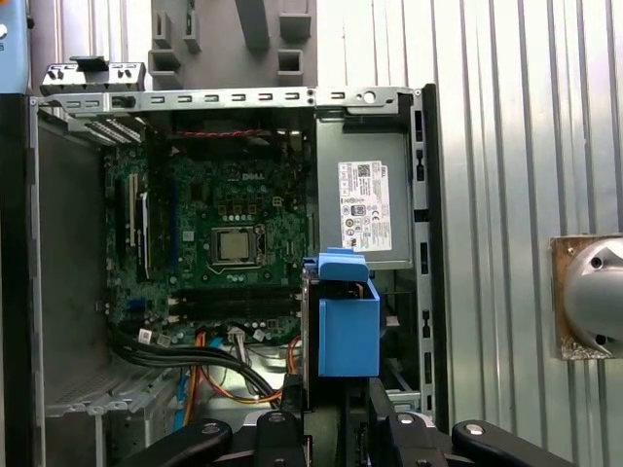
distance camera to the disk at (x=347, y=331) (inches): 4.9
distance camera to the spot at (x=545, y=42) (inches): 19.8
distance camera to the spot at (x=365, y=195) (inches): 13.0
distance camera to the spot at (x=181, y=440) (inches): 3.9
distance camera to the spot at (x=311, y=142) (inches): 14.3
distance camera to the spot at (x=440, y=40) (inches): 19.6
